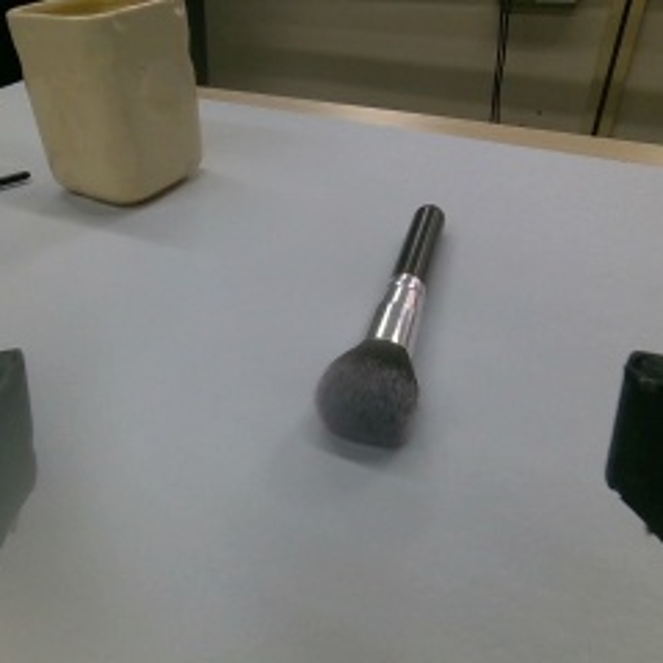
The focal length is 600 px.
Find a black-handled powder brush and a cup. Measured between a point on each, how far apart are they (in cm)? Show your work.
Black-handled powder brush: pixel (368, 390), depth ≈ 19.4 cm
Cup: pixel (103, 59), depth ≈ 31.5 cm
Offset in the image plane ≈ 20.1 cm
Depth offset = 31.5 - 19.4 = 12.1 cm
Straight-line distance = √(offset in the image plane² + depth offset²) = √(20.1² + 12.1²) = 23.5 cm
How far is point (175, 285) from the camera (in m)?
0.30
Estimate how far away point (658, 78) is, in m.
1.23
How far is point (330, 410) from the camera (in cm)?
20.3
